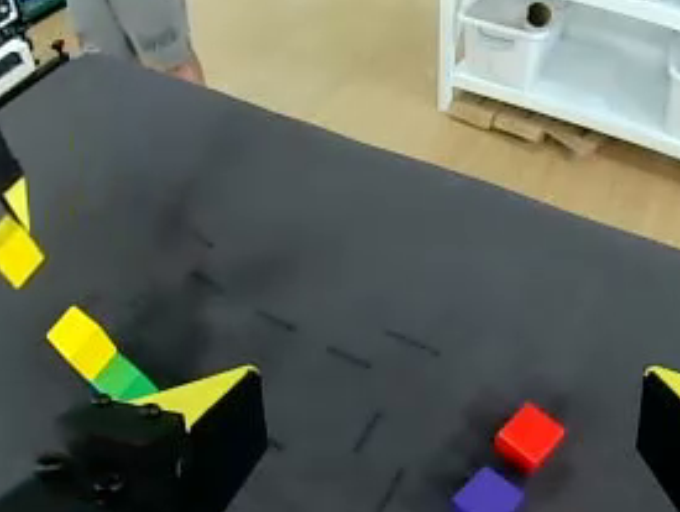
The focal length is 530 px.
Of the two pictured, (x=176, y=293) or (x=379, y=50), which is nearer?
(x=176, y=293)

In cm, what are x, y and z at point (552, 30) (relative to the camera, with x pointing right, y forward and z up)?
(60.3, 133.7, 66.1)

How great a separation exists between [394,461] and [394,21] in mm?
2269

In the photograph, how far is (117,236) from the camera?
49.4 cm

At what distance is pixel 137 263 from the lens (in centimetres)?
46.5

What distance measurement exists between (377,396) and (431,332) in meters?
0.065

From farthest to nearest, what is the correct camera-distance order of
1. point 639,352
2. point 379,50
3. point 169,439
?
point 379,50 → point 639,352 → point 169,439

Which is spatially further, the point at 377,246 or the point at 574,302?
the point at 377,246

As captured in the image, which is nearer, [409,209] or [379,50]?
[409,209]

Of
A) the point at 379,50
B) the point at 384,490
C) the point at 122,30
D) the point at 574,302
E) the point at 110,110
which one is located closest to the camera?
the point at 384,490

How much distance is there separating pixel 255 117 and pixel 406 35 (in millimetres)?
1763

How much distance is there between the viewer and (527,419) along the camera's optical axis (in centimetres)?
29.3

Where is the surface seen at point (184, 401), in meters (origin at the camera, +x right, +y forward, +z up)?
(-0.031, 0.095, -0.028)

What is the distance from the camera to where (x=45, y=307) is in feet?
1.456

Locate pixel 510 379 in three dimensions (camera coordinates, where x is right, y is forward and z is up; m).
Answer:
(0.114, 0.344, -0.088)

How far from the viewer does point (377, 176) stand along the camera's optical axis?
498 millimetres

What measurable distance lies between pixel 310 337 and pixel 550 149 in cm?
140.0

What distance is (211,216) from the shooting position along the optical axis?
1.616 ft

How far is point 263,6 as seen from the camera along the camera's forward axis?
2495mm

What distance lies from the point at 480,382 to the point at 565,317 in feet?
0.279

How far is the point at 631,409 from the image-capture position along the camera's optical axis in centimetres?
30.9

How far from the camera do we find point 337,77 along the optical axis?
1.958 m

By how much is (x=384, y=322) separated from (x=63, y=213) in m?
0.382
